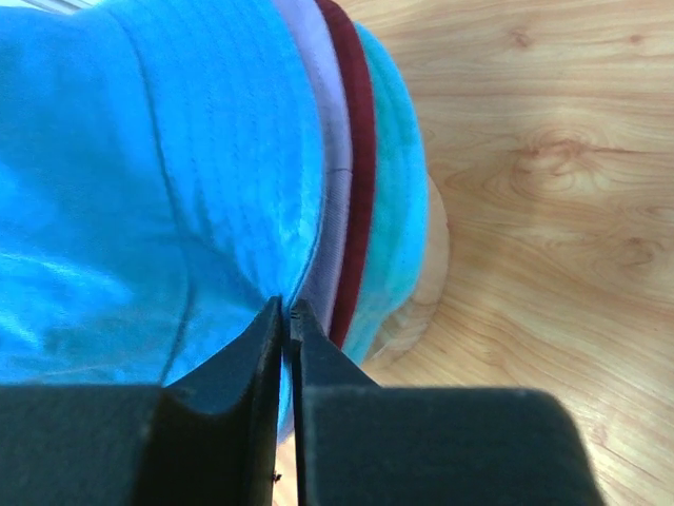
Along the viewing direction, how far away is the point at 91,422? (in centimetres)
3 cm.
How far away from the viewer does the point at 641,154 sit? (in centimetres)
20 cm.
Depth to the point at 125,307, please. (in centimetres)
14 cm.
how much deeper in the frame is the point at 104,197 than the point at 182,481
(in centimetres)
9 cm.
